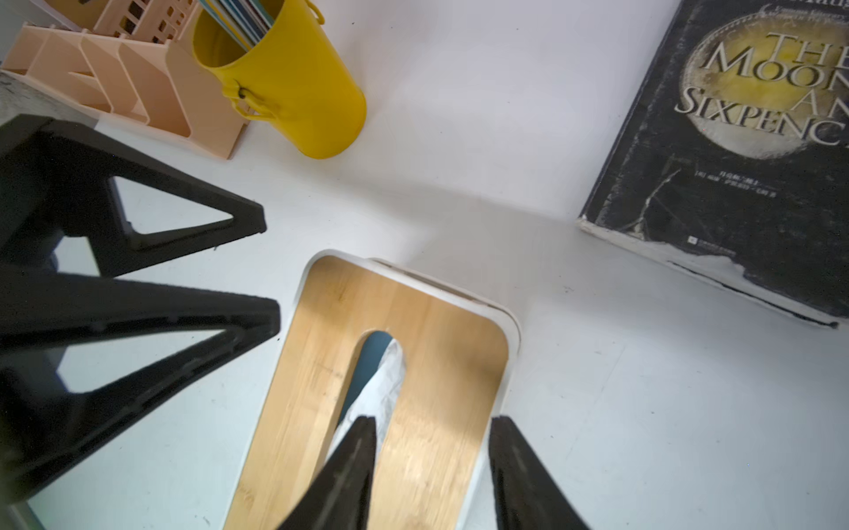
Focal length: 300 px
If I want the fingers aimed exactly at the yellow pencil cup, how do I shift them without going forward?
Left 0.110 m / up 0.105 m
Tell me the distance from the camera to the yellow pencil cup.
Approx. 0.233 m
